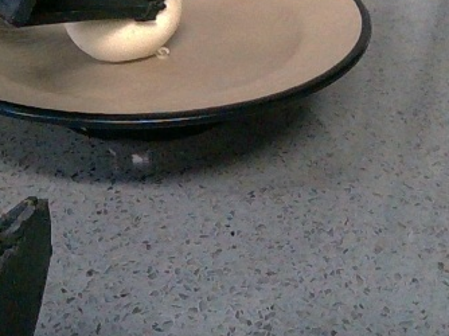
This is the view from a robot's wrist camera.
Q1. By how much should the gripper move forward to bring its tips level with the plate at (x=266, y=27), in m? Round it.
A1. 0.20 m.

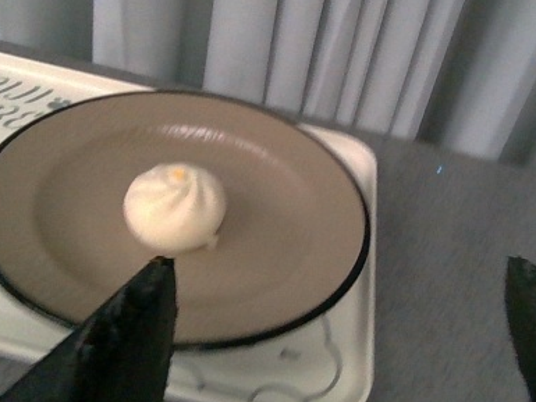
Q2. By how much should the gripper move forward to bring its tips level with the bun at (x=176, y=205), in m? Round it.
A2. 0.18 m.

